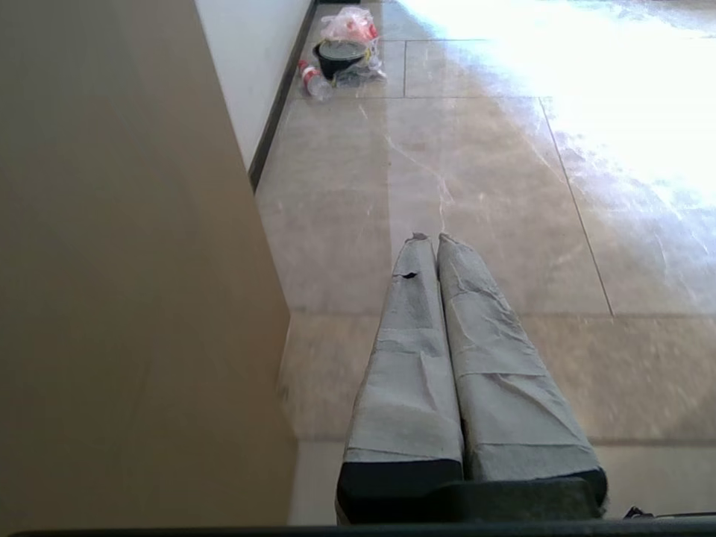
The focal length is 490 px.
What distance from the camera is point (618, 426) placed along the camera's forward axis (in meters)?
0.723

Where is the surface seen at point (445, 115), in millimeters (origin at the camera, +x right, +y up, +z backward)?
(251, 432, -1377)

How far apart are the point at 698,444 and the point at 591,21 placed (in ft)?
5.363

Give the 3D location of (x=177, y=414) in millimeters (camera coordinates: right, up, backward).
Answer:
(-136, -111, -378)

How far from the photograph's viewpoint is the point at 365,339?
88.2 centimetres

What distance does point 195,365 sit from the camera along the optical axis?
1.346ft

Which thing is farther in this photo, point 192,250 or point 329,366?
point 329,366

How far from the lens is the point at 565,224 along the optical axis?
103.9cm

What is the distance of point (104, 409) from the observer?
0.290 metres

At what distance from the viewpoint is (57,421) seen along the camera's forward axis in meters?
0.252

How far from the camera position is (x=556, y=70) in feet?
4.976

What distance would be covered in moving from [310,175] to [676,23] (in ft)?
4.988

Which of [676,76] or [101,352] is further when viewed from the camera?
[676,76]

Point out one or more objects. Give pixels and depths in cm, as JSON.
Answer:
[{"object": "bottle", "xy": [313, 80], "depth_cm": 146.8}]

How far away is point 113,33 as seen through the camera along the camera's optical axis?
1.022 ft

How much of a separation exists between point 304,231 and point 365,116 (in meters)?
0.491

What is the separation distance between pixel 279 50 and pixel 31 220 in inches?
53.91

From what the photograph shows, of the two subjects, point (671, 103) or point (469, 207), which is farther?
point (671, 103)
